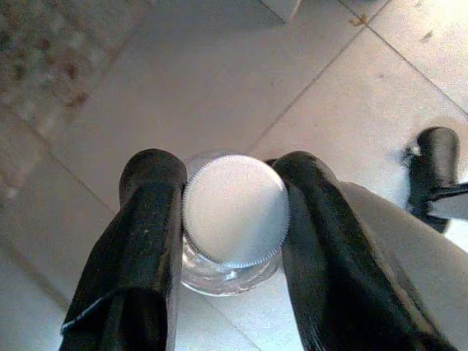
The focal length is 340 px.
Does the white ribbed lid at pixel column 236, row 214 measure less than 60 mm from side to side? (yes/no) yes
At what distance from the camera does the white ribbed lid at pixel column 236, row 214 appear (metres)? approximately 0.082 m
